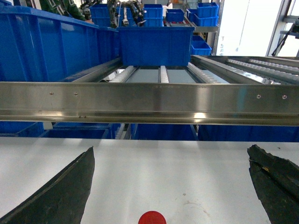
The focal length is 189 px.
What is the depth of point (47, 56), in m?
0.451
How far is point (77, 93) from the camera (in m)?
0.421
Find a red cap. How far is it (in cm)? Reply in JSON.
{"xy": [152, 217], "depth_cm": 22.9}
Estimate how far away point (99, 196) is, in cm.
36.7
